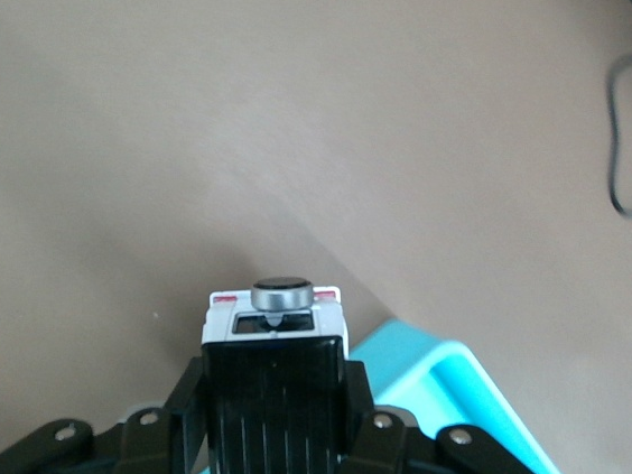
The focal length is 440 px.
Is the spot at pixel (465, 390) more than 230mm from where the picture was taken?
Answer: yes
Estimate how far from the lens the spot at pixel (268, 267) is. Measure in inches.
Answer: 13in
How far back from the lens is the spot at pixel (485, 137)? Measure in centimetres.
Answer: 35cm
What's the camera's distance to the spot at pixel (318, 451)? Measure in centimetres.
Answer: 14cm
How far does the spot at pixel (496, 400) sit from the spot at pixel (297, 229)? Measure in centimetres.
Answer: 18cm
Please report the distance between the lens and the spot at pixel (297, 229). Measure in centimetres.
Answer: 33cm
